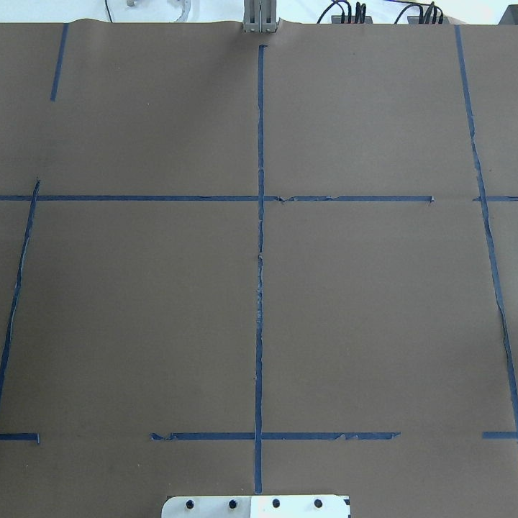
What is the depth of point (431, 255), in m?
0.860
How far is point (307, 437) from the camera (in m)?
0.758
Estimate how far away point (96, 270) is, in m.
0.849
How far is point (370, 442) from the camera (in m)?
0.755
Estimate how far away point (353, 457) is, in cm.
74.7
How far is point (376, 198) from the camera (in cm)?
89.8
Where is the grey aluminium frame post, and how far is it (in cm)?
(259, 16), 99.4 cm
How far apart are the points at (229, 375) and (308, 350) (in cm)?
13.0
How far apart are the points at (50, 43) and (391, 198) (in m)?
0.749
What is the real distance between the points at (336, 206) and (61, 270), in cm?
48.5
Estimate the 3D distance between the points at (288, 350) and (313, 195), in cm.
28.1
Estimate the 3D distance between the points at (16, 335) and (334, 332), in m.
0.508
